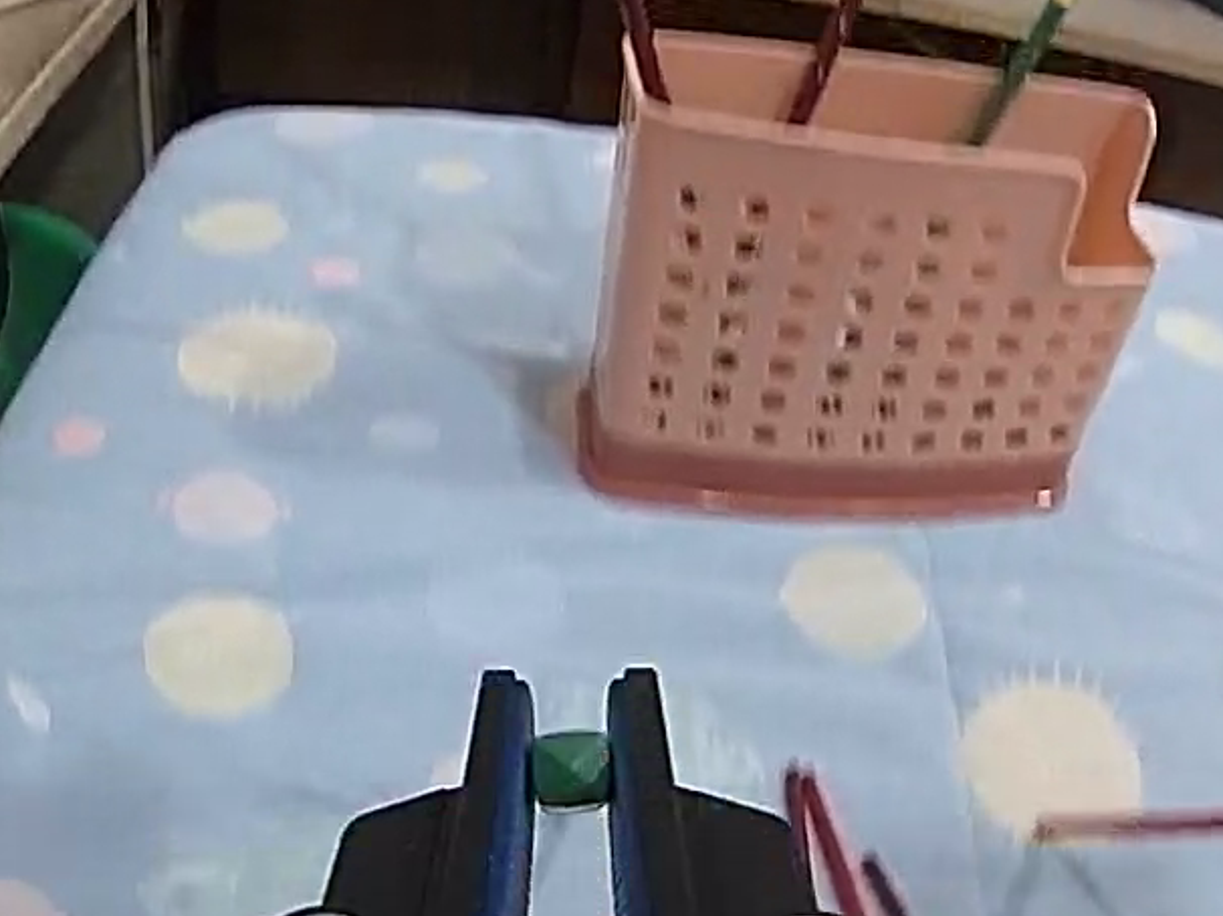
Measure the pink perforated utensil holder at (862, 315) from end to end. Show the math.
True span: about 15.8 cm
Endpoints: (846, 514), (897, 57)
Span in pixels = sqrt((897 - 846)^2 + (514 - 57)^2) = 460 px
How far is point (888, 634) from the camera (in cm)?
38.6
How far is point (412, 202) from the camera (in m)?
0.556
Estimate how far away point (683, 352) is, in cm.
39.0
